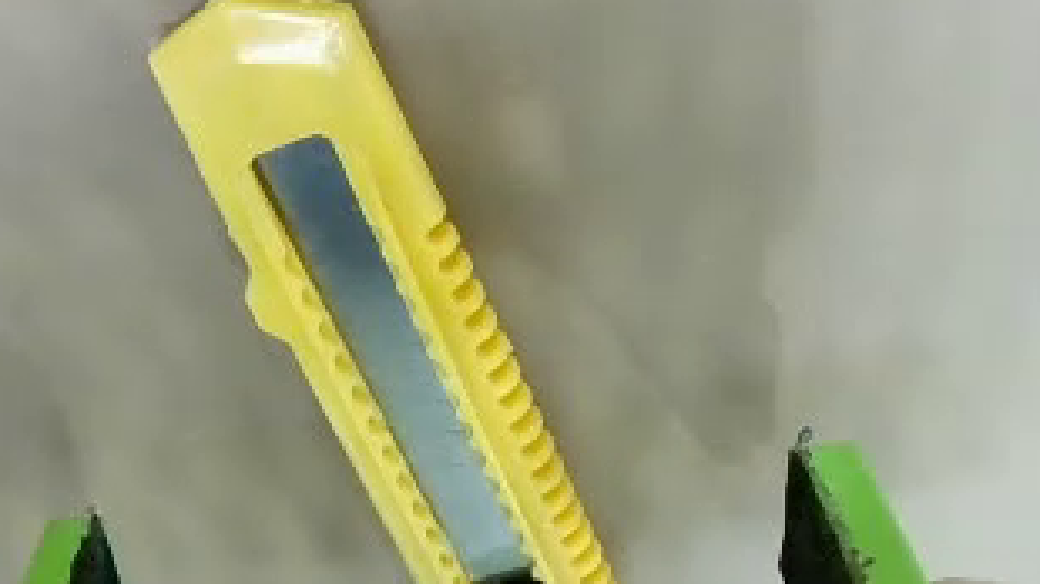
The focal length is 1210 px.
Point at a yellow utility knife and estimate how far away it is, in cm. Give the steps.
Pixel: (360, 276)
Edges: (340, 439), (515, 364)
Size in pixels = sqrt((515 - 340)^2 + (439 - 364)^2) = 190 px
Actual size: about 2.3 cm
Depth = focal length * actual size / size in pixels = 1210 * 2.3 / 190 = 14.6 cm
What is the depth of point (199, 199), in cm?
14.1
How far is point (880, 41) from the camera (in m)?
0.133
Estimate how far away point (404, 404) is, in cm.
14.4
